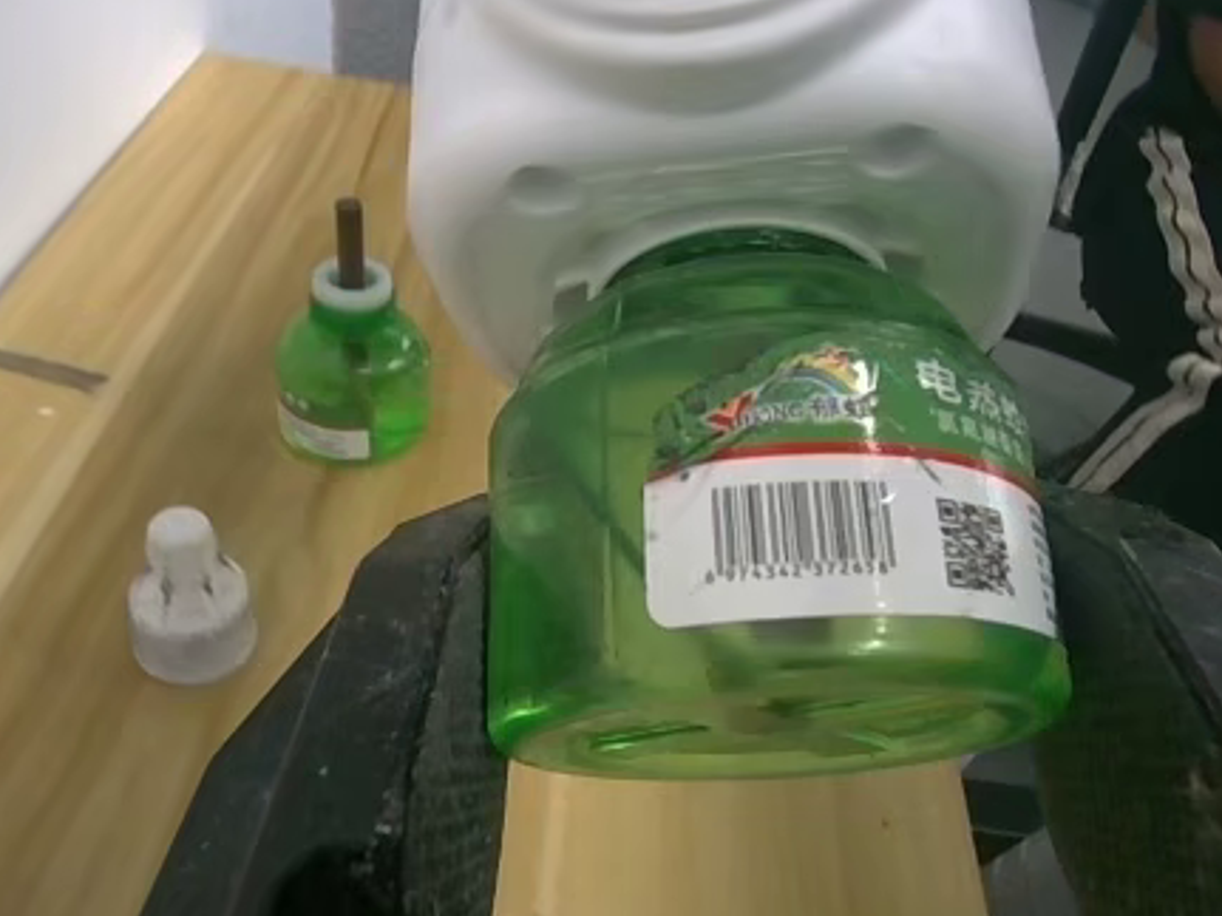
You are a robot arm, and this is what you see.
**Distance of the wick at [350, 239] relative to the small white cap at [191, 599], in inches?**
4.0 inches

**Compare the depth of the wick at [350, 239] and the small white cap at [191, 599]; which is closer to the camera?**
the small white cap

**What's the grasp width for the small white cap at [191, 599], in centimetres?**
2.5 centimetres

